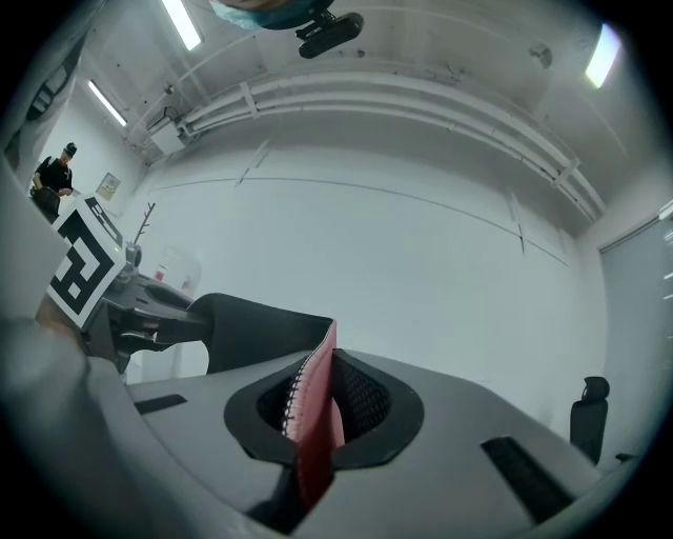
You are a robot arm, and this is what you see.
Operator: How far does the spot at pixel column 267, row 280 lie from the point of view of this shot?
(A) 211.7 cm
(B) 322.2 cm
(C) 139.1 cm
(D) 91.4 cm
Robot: D
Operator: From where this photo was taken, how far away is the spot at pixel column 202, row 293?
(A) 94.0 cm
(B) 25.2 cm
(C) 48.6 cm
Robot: A
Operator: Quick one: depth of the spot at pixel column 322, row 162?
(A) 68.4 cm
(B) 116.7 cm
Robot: B
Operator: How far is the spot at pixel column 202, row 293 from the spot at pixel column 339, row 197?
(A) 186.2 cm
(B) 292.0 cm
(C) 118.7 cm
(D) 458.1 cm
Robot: C
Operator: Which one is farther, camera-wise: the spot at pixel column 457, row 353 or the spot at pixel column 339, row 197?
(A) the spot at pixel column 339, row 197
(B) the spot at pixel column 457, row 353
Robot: A
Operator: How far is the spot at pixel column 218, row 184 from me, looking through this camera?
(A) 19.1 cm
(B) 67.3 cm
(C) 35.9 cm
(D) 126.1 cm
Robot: D
